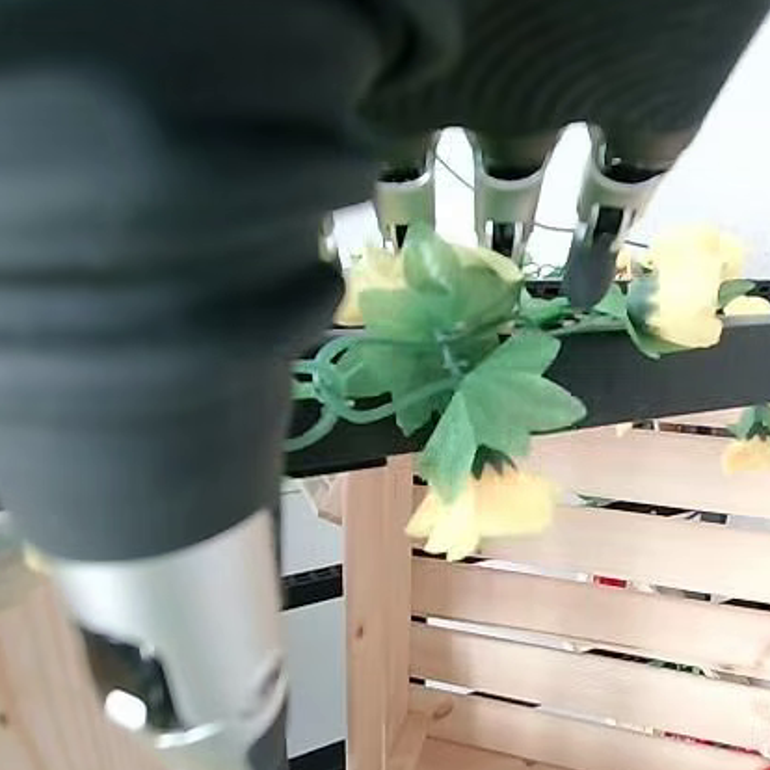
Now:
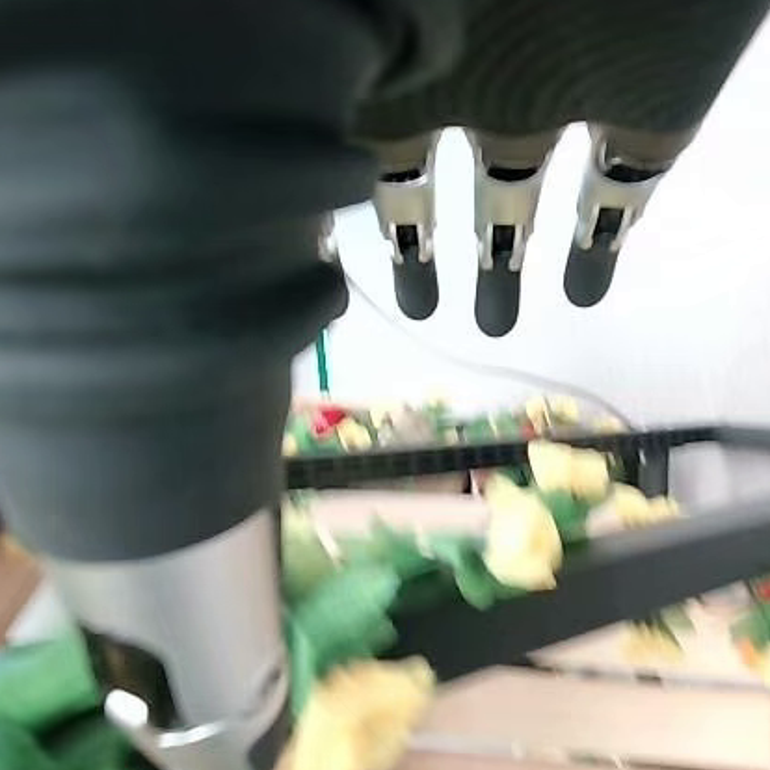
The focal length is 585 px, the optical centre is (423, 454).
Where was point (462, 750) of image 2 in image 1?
[525, 569]
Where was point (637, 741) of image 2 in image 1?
[701, 572]
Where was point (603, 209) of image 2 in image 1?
on the gripper
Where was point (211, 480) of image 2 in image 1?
on the gripper
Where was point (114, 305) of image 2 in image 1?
on the gripper
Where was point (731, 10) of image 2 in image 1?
on the gripper
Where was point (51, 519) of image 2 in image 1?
on the gripper
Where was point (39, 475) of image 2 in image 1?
on the gripper
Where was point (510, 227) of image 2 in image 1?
on the gripper
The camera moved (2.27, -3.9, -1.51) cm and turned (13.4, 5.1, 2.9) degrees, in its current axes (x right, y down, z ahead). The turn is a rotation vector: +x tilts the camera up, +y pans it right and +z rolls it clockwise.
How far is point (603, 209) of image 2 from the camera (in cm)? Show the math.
In image 1: it moves with the camera, so can't triangulate
Depth ≈ 14.4 cm
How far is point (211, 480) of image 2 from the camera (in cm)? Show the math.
In image 1: it moves with the camera, so can't triangulate
Depth ≈ 6.3 cm
